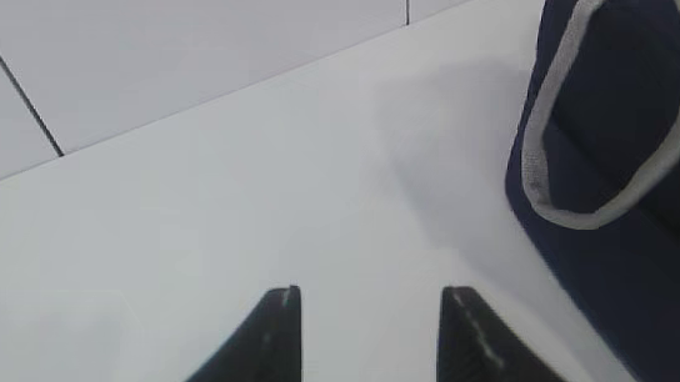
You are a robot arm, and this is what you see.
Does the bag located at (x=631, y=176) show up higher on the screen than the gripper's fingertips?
Yes.
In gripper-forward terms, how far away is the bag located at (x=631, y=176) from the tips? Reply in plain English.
22.6 cm from the fingertips.
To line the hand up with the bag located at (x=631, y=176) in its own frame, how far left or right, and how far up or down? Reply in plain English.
Go 15.0 cm right and 5.3 cm down.
